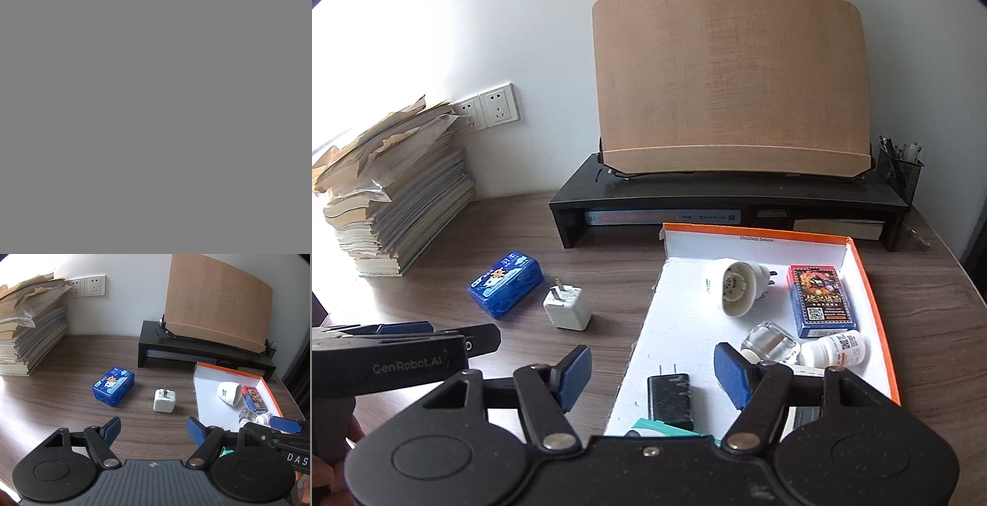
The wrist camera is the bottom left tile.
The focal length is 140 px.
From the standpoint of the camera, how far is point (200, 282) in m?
0.322

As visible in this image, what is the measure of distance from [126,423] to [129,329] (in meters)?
0.402

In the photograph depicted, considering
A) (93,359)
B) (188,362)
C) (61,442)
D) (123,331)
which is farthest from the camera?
(123,331)

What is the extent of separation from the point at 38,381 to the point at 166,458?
0.383m

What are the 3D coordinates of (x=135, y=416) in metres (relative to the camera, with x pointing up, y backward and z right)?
(-0.060, -0.280, -0.037)

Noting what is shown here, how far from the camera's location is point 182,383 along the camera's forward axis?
1.212ft

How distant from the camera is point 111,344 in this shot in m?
0.485

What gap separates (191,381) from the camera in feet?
1.242

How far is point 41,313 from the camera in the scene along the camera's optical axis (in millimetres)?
326

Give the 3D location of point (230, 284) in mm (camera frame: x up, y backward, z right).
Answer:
(315, -317, 236)

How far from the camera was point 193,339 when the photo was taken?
401 mm

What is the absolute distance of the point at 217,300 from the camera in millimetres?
347

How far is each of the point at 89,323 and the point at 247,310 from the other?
593 mm

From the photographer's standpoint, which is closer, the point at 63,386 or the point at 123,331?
the point at 63,386

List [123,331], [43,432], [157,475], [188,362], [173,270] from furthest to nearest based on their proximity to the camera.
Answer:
[123,331], [188,362], [173,270], [43,432], [157,475]

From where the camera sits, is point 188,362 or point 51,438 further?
point 188,362

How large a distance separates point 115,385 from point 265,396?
1.337 feet

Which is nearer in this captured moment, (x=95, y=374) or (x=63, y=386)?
(x=63, y=386)

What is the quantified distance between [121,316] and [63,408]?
0.398m

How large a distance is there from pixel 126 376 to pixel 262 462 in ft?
0.967

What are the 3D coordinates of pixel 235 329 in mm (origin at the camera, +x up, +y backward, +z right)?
(185, -388, 263)

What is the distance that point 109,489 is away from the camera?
0.042 m

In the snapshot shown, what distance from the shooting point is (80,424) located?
248 mm
